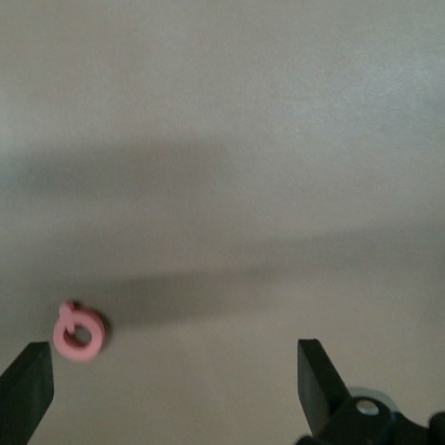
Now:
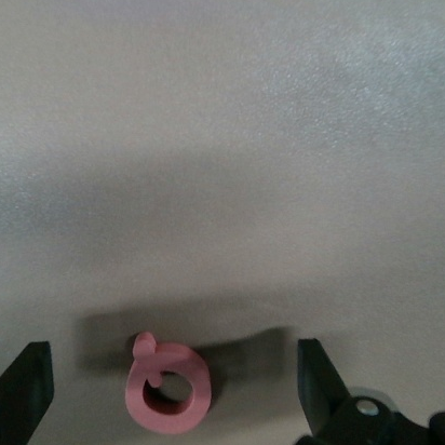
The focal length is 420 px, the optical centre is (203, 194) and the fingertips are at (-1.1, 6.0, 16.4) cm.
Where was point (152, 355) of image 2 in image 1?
[69, 314]
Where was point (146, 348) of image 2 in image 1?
[66, 310]
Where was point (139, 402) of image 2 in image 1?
[61, 341]
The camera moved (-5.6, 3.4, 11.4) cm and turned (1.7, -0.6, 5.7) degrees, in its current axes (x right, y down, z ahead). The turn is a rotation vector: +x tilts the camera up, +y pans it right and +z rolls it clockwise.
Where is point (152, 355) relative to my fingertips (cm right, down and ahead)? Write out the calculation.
In image 1: (69, 314)
Lens distortion: small
Without the rotation = (69, 314) rotated by (-1.7, 0.6, -5.7) degrees = (86, 340)
Parallax in x = 86 - 152 = -66 px
Pixels from centre = 86 - 203 = -117 px
Depth = (focal length * move right - pixels from centre * move ahead) / parallax = (420 * (-5.6) - (-117) * 11.4) / (-66) = (-2352 - (-1333.8)) / (-66) = -1018.2 / (-66) = 15.4 cm
Right of the camera = (x - centre x) * depth / focal length = (152 - 203) * 15.4 / 420 = -1.9 cm
Down from the camera = (y - centre y) * depth / focal length = (355 - 194) * 15.4 / 420 = 5.9 cm
From the fingertips = (right, down, depth) - fingertips = (-1.9, 5.9, 15.4) - (-1.1, 6.0, 16.4) = (-0.8, -0.1, -1.0) cm
Between the fingers? yes
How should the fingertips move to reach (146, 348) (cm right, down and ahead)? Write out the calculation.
In image 1: (66, 310)
Lens distortion: small
Without the rotation = (66, 310) rotated by (-1.7, 0.6, -5.7) degrees = (82, 336)
Parallax in x = 82 - 146 = -64 px
Pixels from centre = 82 - 203 = -121 px
Depth = (focal length * move right - pixels from centre * move ahead) / parallax = (420 * (-5.6) - (-121) * 11.4) / (-64) = (-2352 - (-1379.4)) / (-64) = -972.6 / (-64) = 15.2 cm
Right of the camera = (x - centre x) * depth / focal length = (146 - 203) * 15.2 / 420 = -2.1 cm
Down from the camera = (y - centre y) * depth / focal length = (348 - 194) * 15.2 / 420 = 5.6 cm
From the fingertips = (right, down, depth) - fingertips = (-2.1, 5.6, 15.2) - (-1.1, 6.0, 16.4) = (-1.0, -0.4, -1.2) cm
Between the fingers? yes
